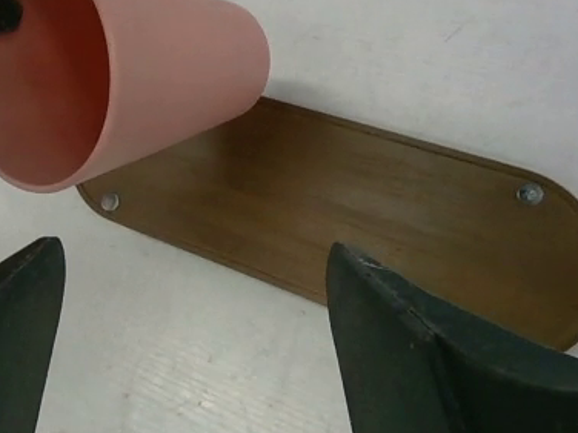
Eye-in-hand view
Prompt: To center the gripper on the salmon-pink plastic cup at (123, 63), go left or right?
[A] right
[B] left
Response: [B]

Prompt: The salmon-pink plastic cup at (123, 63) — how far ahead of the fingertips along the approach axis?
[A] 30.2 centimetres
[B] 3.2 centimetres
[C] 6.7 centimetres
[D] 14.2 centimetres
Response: [C]

